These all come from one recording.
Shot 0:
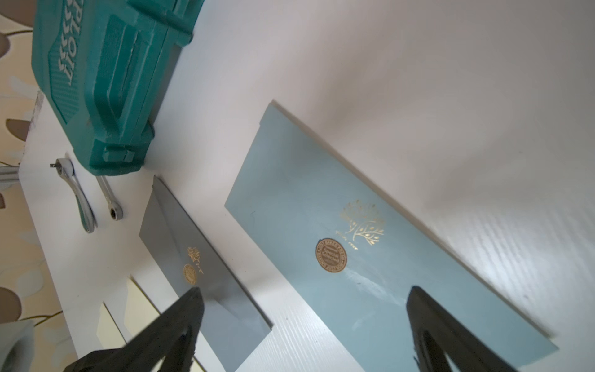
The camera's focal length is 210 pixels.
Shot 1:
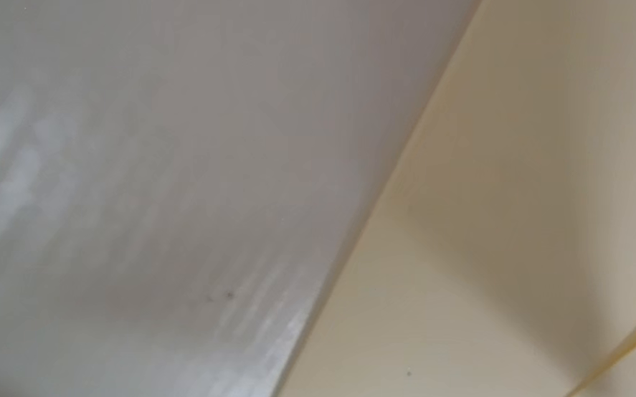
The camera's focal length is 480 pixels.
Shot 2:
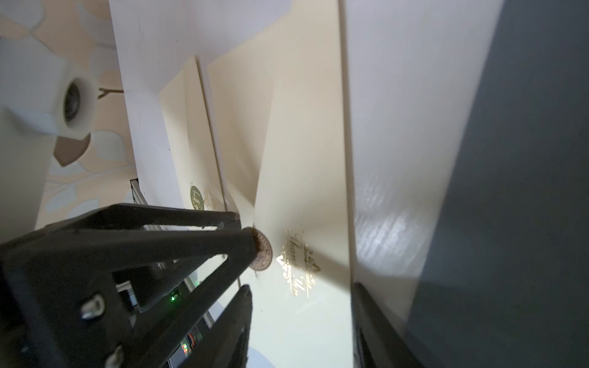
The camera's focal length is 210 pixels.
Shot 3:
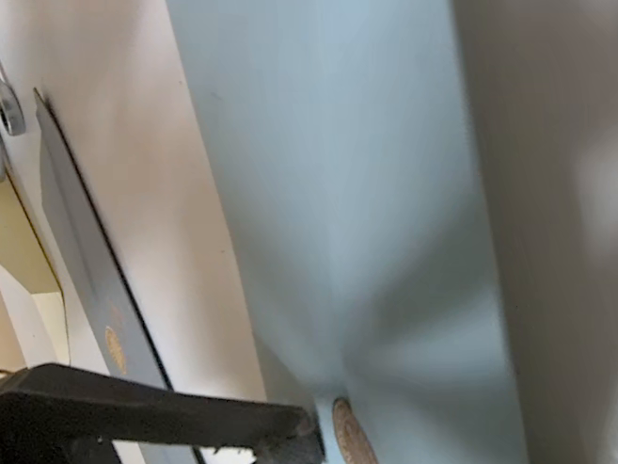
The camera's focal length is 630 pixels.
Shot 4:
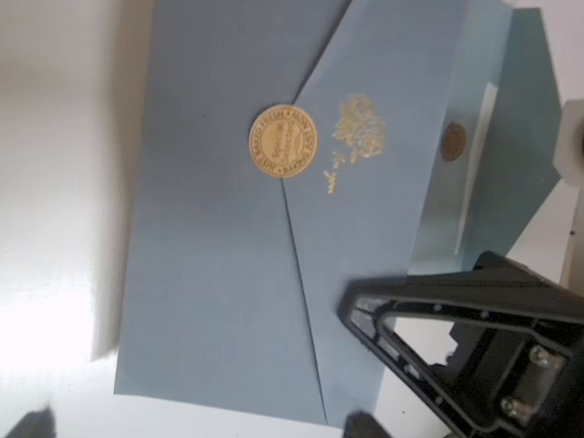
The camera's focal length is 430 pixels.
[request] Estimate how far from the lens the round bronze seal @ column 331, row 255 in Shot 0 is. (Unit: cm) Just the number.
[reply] 16.6
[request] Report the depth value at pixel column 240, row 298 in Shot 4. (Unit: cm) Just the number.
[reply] 17.9
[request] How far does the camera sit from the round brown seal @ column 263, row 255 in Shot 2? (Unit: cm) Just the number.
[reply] 14.6
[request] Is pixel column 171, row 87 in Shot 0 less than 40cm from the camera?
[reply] Yes
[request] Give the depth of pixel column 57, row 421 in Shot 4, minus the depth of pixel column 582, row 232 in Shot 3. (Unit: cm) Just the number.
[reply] 9.5
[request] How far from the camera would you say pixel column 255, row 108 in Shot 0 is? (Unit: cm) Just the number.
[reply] 18.4
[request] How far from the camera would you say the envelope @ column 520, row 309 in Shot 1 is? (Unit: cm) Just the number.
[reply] 9.6
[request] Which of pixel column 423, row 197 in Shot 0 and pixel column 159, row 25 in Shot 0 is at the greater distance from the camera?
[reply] pixel column 159, row 25 in Shot 0
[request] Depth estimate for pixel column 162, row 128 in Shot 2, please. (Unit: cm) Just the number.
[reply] 25.4
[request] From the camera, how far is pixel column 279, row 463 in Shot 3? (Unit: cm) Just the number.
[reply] 15.5
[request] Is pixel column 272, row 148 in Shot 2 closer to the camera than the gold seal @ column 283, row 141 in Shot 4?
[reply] Yes
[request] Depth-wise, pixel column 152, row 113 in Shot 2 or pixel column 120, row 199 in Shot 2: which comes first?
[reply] pixel column 152, row 113 in Shot 2
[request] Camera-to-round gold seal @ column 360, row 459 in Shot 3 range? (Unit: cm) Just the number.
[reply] 14.3
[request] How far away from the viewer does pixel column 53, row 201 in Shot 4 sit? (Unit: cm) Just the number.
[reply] 15.2
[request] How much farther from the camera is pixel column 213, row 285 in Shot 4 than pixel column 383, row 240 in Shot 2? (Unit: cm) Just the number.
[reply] 9.0
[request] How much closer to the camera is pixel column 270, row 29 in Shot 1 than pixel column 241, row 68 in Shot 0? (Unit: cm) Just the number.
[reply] 11.5
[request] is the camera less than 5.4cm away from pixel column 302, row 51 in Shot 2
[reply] No
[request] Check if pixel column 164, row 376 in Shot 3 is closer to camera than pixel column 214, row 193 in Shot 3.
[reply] No
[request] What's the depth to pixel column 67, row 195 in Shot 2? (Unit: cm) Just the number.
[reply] 41.8
